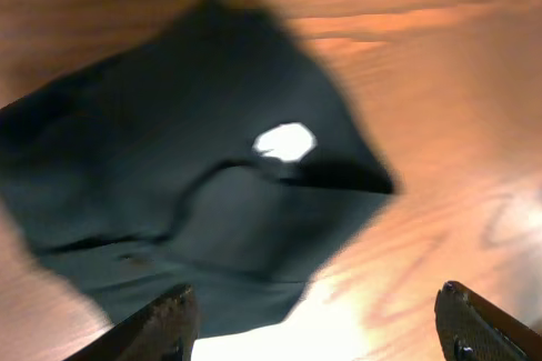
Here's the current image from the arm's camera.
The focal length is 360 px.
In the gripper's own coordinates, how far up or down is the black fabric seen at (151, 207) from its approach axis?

In the end effector's frame, the vertical correction needed to align with the black fabric seen at (151, 207) is 0.048 meters down.

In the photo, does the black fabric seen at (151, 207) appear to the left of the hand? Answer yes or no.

Yes.

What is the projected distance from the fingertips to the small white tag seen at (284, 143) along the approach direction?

Estimated 0.174 meters.

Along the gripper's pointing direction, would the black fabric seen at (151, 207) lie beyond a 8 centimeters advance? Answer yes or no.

Yes.

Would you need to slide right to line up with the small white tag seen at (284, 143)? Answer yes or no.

No.

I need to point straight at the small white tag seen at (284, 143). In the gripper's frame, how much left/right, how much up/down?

It's 0.024 meters left and 0.023 meters down in the gripper's frame.

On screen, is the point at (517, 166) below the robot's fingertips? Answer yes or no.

No.

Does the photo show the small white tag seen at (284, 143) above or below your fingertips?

The small white tag seen at (284, 143) appears above the fingertips in the photo.

